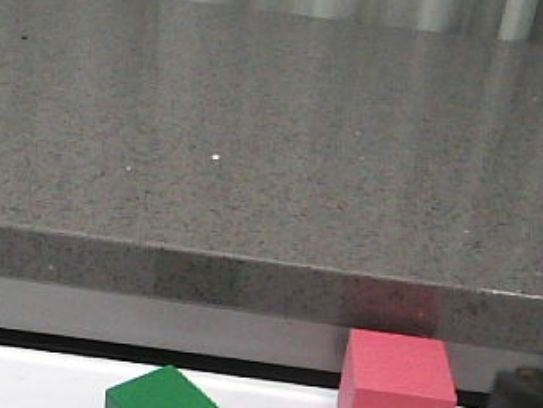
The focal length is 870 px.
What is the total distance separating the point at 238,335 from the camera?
1.953 ft

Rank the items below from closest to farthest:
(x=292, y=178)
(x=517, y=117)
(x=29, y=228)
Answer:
1. (x=29, y=228)
2. (x=292, y=178)
3. (x=517, y=117)

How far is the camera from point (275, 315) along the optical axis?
58.6 cm

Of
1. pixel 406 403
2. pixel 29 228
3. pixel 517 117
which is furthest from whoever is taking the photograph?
pixel 517 117

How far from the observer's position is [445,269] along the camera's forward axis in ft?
1.925

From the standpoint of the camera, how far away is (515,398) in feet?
0.332

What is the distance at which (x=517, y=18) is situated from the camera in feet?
3.677

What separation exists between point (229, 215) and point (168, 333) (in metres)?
0.092

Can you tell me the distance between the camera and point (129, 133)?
2.366ft

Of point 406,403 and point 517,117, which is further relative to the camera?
point 517,117

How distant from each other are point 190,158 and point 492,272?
9.76 inches

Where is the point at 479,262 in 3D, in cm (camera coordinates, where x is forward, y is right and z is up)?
(60.0, 14.0, -3.9)

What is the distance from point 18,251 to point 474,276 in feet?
0.986

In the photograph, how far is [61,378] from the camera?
58.0 centimetres

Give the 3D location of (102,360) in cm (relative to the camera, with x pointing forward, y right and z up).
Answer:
(60.3, -11.7, -10.9)

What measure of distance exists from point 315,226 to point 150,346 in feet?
0.467

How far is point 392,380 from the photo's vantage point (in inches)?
20.70

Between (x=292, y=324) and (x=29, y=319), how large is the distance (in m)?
0.182

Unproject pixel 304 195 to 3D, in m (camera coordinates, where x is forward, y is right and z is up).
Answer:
(0.660, 0.025, 0.006)

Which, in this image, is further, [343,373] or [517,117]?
[517,117]

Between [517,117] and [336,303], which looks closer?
[336,303]

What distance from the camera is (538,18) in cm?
114.7

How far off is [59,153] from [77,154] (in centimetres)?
1.4
